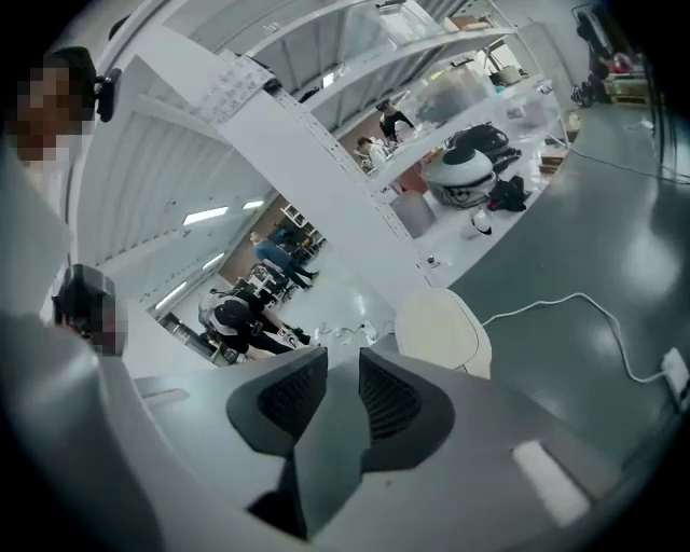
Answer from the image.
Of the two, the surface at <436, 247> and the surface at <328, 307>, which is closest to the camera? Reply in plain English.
Depth-wise, of the surface at <436, 247> and the surface at <328, 307>, the nearer is the surface at <436, 247>.
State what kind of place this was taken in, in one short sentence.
It was taken in a large indoor workspace with ceiling lights and shelves.
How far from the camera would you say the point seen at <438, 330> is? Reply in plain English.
From where the picture was taken, the point seen at <438, 330> is about 0.39 m away.
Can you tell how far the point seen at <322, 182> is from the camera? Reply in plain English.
Relative to the camera, the point seen at <322, 182> sits at a depth of 0.53 m.
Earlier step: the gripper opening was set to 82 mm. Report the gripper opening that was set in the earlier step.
The gripper opening was set to 82 mm.
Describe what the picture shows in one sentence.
A tilted fisheye view past a gripper's black jaws shows a large indoor workspace with white shelving, a white cable and several people in the background.
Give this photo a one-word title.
Workshop
